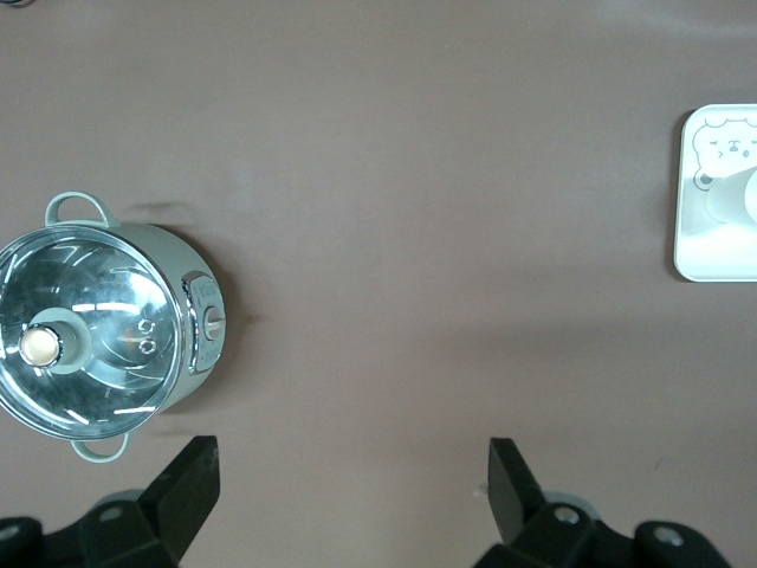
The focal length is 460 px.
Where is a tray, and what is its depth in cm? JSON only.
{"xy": [710, 255], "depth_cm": 58.8}
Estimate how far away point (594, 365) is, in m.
0.616
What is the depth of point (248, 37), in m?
0.586
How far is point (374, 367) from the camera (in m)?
0.630
